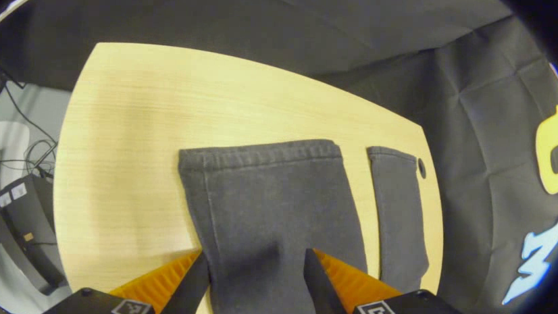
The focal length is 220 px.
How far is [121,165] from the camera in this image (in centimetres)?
13.3

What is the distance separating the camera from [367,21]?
63.2 cm

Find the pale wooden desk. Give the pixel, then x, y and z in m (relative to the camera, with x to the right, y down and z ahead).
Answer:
(136, 122), at (-0.119, -0.035, 0.151)

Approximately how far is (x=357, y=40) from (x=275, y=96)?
2.513 feet

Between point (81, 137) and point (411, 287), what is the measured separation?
0.55 m

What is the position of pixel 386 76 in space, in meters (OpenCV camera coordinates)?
(0.620, -0.512, 1.036)

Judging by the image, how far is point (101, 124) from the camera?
0.433ft

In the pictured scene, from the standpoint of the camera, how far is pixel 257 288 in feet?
0.49

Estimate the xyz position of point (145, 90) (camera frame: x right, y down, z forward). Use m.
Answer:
(-0.122, -0.073, 0.165)

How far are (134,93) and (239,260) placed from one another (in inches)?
7.53

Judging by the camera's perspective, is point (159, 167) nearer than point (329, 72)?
Yes

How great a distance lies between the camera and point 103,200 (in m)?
0.12

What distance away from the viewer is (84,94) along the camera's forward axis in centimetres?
12.7

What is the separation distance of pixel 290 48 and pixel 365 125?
0.62m

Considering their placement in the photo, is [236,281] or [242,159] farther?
[242,159]

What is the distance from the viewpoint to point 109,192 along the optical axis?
120 mm

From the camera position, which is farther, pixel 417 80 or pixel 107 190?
pixel 417 80

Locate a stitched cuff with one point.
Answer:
(261,153)

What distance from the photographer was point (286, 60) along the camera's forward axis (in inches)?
33.75
